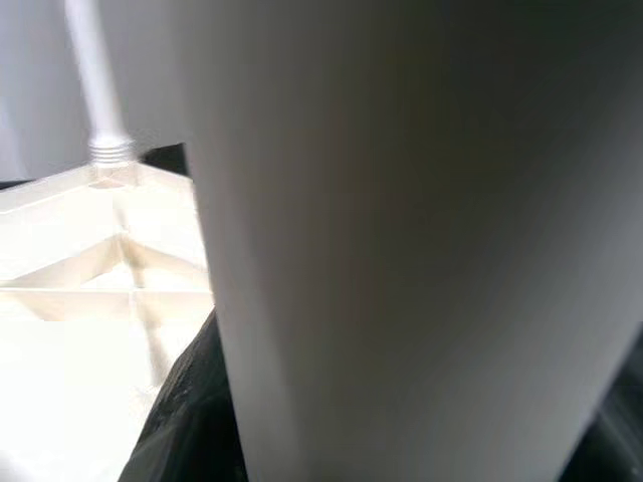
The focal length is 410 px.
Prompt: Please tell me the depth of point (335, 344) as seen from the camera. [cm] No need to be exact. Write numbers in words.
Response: five centimetres

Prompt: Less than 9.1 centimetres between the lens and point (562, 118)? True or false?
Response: true

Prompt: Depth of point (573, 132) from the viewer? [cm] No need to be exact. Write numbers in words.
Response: four centimetres

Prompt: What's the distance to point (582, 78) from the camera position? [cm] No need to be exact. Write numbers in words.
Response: four centimetres

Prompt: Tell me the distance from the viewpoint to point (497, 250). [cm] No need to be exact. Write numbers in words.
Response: five centimetres

